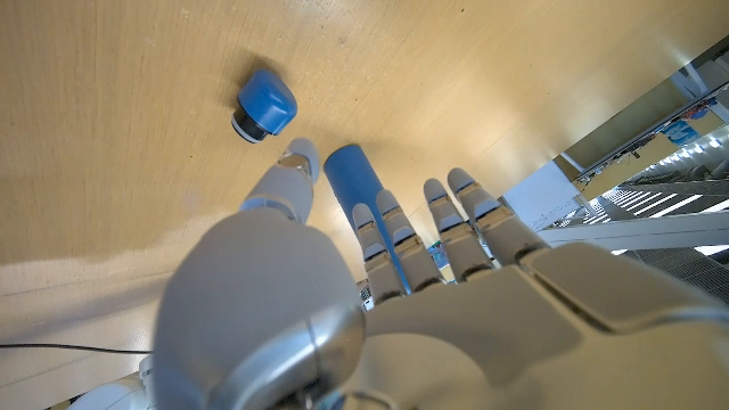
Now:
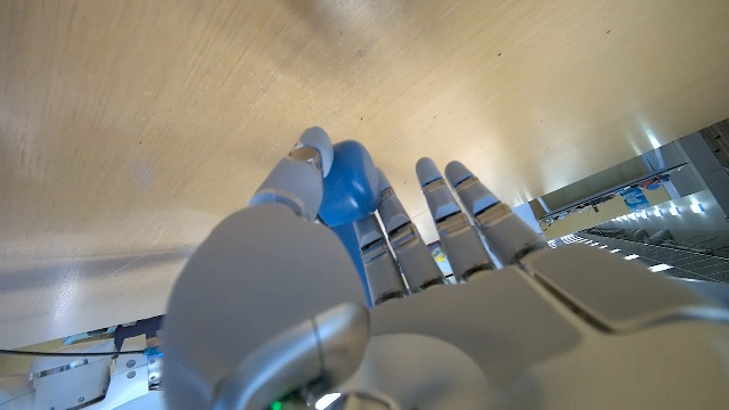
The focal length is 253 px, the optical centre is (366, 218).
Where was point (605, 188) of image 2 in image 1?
[642, 129]
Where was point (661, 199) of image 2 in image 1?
[712, 127]
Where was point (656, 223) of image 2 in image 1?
[716, 155]
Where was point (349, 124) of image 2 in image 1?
[347, 107]
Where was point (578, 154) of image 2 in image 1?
[586, 93]
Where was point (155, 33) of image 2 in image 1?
[192, 62]
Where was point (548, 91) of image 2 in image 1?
[525, 33]
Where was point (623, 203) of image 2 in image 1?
[667, 141]
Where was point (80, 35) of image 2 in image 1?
[146, 77]
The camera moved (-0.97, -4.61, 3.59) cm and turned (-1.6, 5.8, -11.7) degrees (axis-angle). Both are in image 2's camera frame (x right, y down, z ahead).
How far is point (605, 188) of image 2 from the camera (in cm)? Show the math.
In image 1: (642, 129)
Lens distortion: small, but non-square pixels can throw off triangulation
Depth: about 374.4 cm
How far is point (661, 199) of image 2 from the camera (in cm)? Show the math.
In image 1: (712, 127)
Lens distortion: small, but non-square pixels can throw off triangulation
Depth: about 377.6 cm
